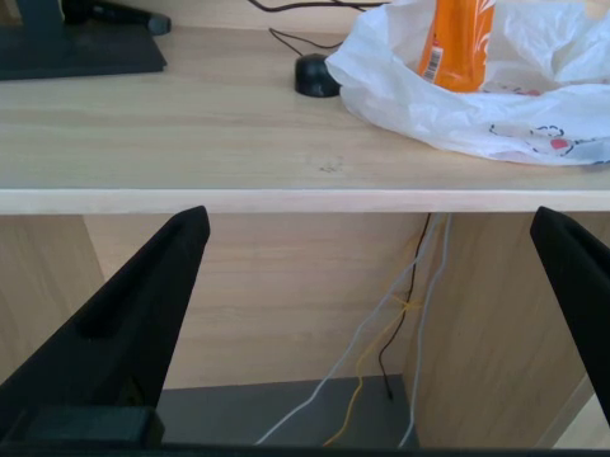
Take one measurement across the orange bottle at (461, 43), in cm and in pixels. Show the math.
Actual span ≈ 5.6 cm
Edges: (428, 39), (485, 47)
Span in the image = √((485 − 428)² + (47 − 39)²) = 58 px
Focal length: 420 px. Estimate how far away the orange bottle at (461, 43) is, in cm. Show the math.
Depth = focal length × actual span / span in the image = 420 × 5.6 / 58 = 40.6 cm
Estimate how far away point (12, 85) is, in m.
0.40
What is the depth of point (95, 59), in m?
0.44
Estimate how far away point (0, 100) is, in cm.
37.6
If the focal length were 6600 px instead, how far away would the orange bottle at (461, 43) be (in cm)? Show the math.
Depth = focal length × actual span / span in the image = 6600 × 5.6 / 58 = 637.2 cm
